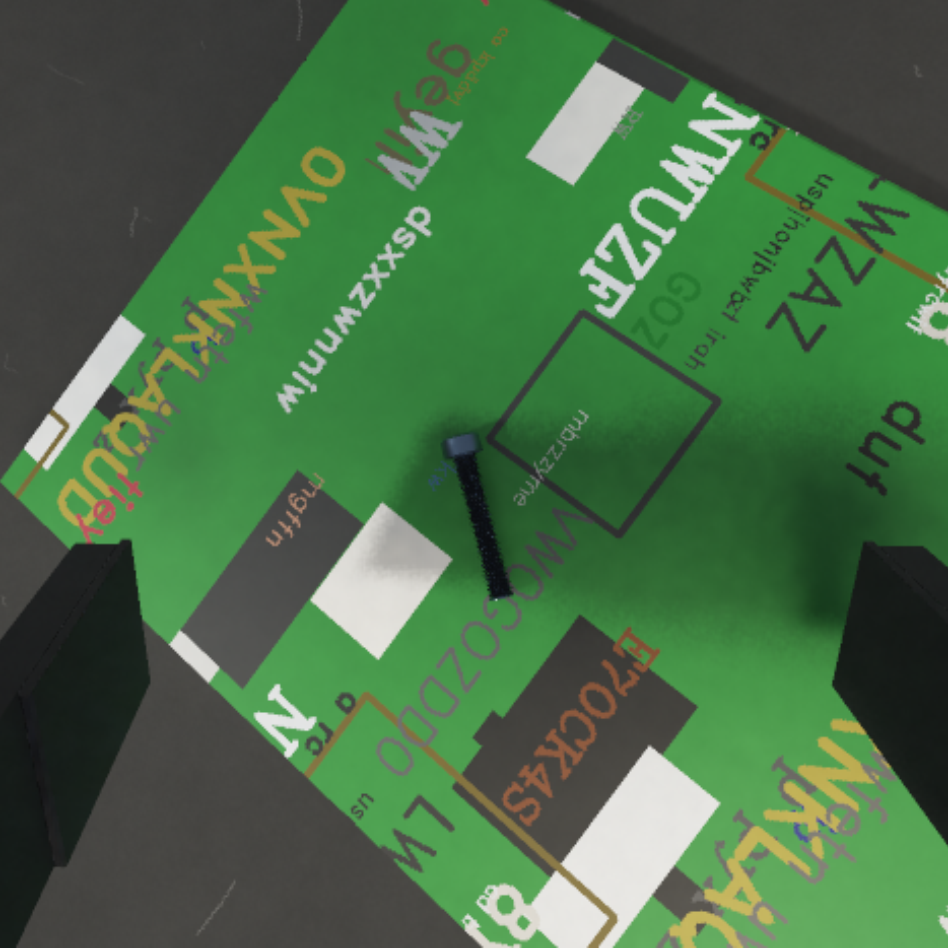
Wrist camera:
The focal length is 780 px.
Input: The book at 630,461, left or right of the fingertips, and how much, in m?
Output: right by 0.023
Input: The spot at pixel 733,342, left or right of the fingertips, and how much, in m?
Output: right by 0.038
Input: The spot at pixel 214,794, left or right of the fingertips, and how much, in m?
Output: left by 0.044
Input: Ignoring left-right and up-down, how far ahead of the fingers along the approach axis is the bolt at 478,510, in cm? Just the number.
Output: 2.1
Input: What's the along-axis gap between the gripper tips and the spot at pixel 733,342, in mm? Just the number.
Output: 30
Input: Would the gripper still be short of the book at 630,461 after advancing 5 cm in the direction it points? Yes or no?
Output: no
